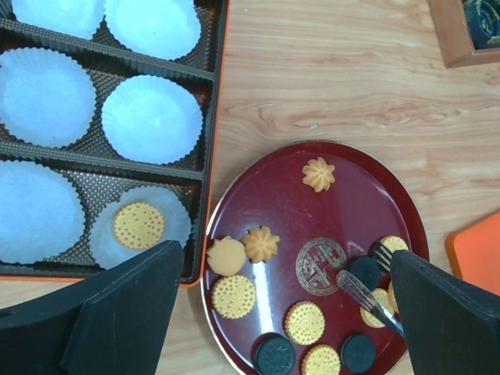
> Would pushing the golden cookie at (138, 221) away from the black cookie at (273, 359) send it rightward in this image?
no
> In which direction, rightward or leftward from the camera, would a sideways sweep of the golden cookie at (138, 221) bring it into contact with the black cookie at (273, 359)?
rightward
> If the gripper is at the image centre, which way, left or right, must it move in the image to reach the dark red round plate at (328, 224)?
right
